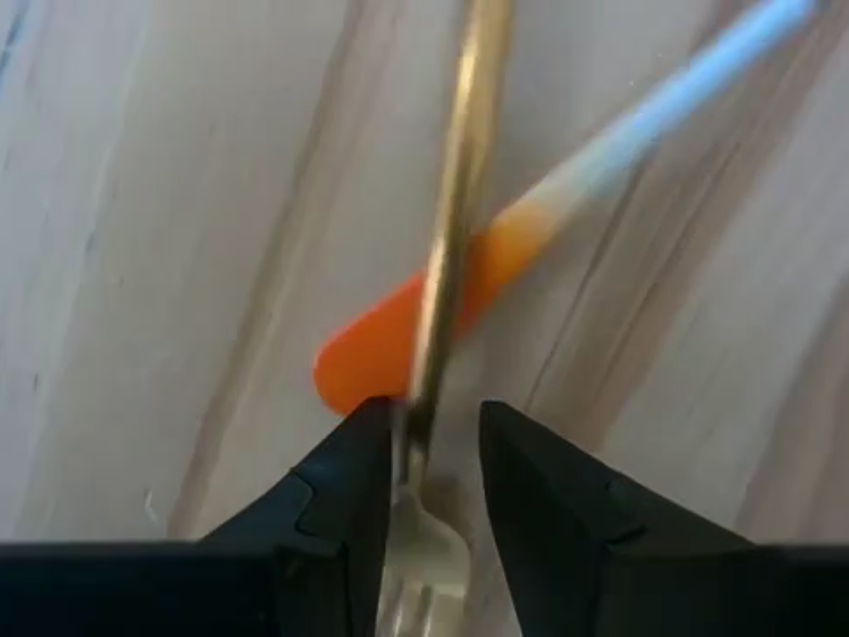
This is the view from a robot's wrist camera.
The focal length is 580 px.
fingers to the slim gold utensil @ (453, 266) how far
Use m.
~0.031 m.
